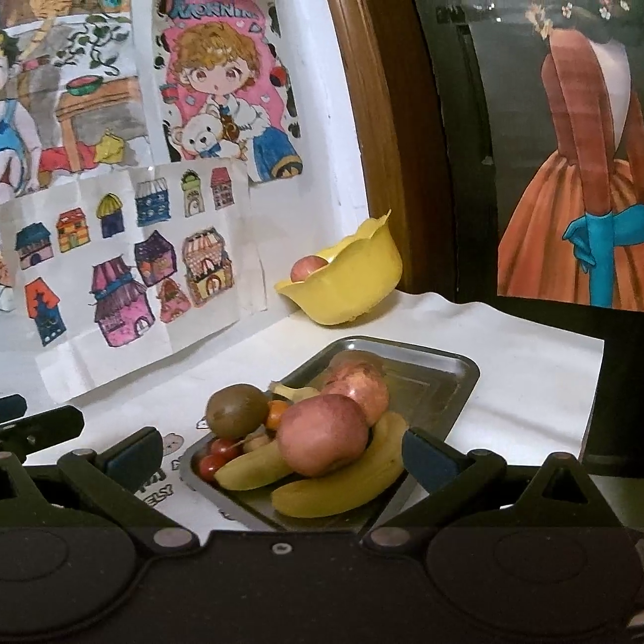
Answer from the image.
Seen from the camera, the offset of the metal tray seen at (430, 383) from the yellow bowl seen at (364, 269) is 6 centimetres right, 14 centimetres down and 8 centimetres back.
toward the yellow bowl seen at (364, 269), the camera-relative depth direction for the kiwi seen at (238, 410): farther
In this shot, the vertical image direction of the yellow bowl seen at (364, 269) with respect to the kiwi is up.
